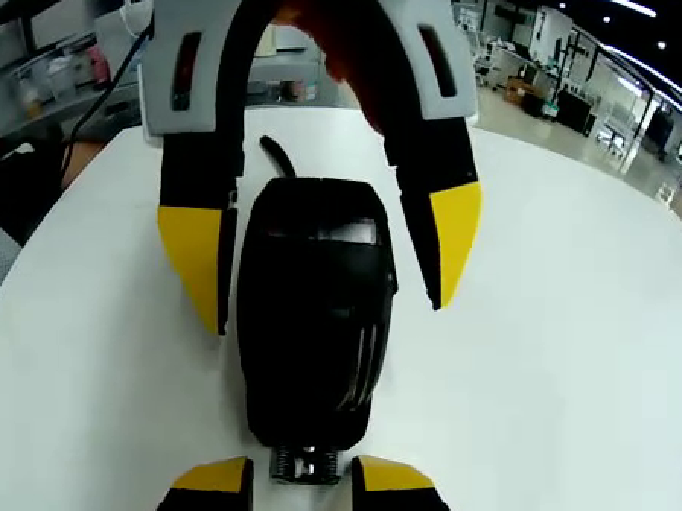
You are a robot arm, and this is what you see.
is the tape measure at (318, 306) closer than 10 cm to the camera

yes

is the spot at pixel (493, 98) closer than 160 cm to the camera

no

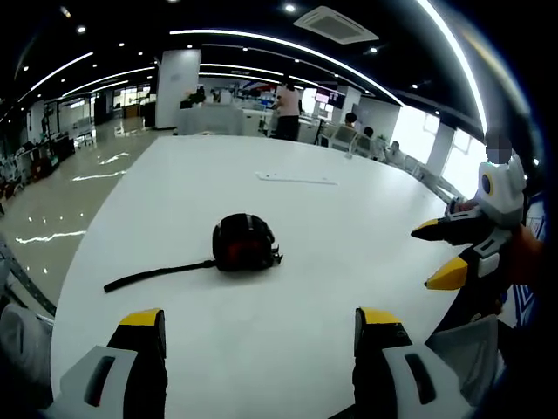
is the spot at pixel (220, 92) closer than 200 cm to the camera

no

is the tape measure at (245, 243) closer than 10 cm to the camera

no

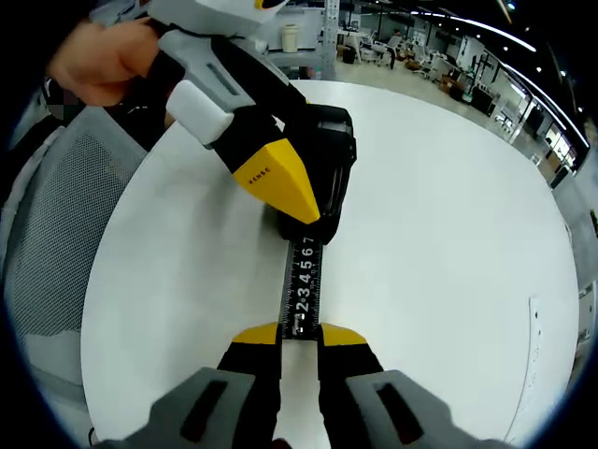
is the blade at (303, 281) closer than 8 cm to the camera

no

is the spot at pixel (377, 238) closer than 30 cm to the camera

yes

